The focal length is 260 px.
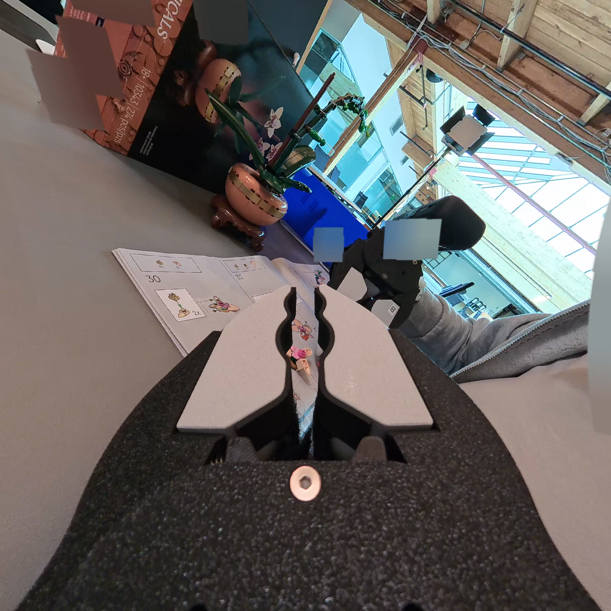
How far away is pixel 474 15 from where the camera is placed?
290.2 centimetres

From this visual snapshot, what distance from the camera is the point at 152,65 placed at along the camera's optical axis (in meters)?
0.237

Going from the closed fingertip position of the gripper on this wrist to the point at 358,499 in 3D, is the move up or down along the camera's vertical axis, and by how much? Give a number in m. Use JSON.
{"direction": "down", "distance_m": 0.045}

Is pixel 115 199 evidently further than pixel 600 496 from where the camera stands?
Yes

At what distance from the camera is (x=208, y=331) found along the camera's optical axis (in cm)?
18.6

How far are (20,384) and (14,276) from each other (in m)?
0.059

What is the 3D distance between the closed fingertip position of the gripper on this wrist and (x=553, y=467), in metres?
0.195

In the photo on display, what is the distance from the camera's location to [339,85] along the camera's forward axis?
476.9cm

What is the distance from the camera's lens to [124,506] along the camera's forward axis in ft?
0.165

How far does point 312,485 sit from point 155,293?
16.8 centimetres

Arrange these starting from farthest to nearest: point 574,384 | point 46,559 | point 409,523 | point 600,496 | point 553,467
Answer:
point 574,384, point 553,467, point 600,496, point 46,559, point 409,523

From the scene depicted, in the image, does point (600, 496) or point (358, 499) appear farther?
point (600, 496)

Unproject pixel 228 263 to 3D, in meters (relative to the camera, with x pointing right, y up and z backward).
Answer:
(-0.082, 0.045, -0.272)

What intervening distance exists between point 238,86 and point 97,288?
0.286 metres

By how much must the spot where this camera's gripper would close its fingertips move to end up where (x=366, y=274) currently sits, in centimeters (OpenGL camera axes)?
(6.2, 2.3, -11.8)

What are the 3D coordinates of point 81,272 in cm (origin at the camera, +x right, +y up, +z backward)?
(-13.0, 1.9, -14.9)

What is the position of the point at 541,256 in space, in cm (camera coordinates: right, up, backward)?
(436.4, 89.8, -474.1)

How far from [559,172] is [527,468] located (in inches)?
234.11

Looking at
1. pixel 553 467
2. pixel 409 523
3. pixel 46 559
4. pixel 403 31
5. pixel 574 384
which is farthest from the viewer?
pixel 403 31

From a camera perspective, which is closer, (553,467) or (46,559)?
(46,559)

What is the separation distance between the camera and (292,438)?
0.165m

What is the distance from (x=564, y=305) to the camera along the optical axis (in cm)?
461.4

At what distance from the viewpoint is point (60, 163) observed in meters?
0.201

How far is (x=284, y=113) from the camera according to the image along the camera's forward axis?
14.10 inches

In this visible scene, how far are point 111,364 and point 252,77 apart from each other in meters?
0.340

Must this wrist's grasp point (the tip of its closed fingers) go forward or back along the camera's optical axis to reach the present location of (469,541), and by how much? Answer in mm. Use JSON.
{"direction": "back", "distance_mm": 102}

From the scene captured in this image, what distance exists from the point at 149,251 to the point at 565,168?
578.6 cm
